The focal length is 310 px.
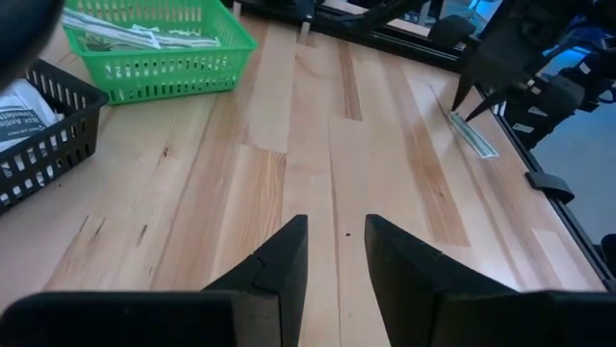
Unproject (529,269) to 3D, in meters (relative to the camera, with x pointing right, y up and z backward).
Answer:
(0.205, -0.087, -0.288)

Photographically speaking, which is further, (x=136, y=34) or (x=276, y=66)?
(x=276, y=66)

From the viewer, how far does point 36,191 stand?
0.21 metres

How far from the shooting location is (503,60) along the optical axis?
0.32m

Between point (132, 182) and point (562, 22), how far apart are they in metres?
0.42

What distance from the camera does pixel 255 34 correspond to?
451mm

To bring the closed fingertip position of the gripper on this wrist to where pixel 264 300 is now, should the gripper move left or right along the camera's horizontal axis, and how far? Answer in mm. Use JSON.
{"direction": "left", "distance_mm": 17}

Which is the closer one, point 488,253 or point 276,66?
point 488,253

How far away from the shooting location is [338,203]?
0.911 ft

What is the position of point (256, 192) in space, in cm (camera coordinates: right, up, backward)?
(-4.5, -1.3, -26.2)

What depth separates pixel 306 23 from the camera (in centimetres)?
48.4

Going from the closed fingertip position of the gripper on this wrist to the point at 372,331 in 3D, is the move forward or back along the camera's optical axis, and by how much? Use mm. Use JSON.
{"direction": "forward", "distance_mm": 99}

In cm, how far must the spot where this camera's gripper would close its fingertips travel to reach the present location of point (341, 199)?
17.4

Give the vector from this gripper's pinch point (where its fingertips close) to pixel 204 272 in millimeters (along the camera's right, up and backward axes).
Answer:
(-80, -44, -96)

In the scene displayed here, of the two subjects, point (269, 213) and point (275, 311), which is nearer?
point (275, 311)

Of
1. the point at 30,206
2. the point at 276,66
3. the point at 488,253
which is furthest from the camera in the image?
the point at 276,66

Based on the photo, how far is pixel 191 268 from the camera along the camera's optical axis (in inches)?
8.05

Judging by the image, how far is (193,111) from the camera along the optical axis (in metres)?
0.31

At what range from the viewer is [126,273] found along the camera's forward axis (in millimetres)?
191

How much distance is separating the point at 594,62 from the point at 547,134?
5.73 inches

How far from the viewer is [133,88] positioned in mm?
275

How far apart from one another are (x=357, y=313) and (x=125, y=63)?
26.5 cm

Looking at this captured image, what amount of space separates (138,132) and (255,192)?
11.6 centimetres

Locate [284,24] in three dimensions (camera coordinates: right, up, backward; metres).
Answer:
(-0.041, 0.245, -0.501)

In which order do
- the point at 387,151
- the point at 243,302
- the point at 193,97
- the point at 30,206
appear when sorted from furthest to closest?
the point at 387,151, the point at 193,97, the point at 30,206, the point at 243,302

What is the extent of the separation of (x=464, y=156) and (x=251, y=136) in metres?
0.26

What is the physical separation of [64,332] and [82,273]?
188mm
